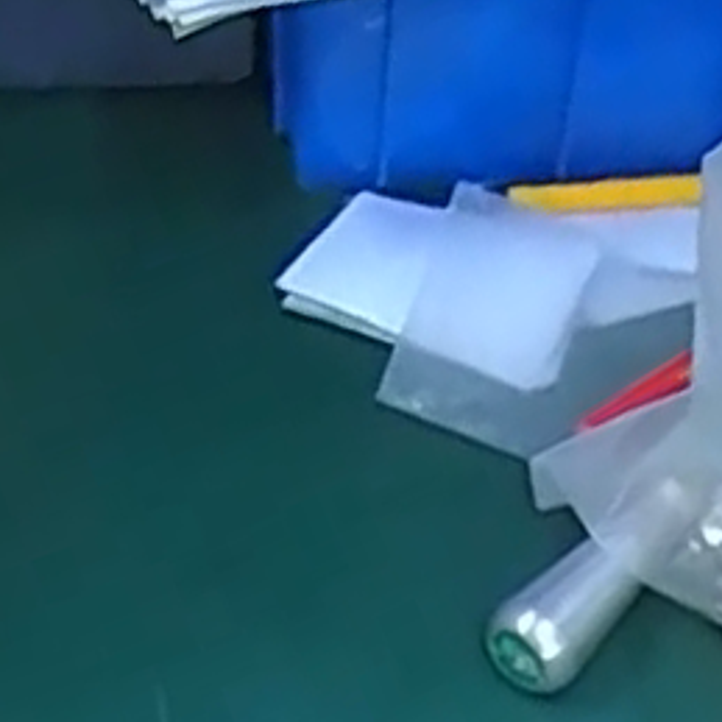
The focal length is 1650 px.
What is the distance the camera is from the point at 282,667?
38.1cm

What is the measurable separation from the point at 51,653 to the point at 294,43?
6.47 inches

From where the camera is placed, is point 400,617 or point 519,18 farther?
point 519,18

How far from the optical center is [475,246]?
0.454m

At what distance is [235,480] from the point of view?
417 mm

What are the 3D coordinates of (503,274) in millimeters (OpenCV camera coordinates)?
(39, -24, 449)

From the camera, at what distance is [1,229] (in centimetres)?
48.0

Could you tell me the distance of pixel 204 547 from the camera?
1.331 feet

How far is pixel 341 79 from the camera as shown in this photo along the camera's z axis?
446 millimetres

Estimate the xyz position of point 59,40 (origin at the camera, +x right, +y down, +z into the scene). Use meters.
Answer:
(-0.090, -0.097, 0.500)

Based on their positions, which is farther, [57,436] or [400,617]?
[57,436]

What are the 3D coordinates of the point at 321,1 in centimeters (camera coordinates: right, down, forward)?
(-1.0, -9.1, 41.4)

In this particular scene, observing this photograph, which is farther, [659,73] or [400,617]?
[659,73]

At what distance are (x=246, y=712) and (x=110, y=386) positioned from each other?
10.4 cm

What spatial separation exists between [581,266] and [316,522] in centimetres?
10.9

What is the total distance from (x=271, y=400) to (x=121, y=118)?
0.129m

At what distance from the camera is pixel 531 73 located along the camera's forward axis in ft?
1.517

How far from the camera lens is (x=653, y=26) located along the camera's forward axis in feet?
1.498

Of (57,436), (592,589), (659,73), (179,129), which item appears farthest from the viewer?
(179,129)

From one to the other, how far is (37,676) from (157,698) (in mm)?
27

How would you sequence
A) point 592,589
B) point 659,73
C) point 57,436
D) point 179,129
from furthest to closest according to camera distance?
point 179,129, point 659,73, point 57,436, point 592,589

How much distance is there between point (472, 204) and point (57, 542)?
0.483ft

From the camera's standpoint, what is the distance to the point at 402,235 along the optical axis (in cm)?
46.5
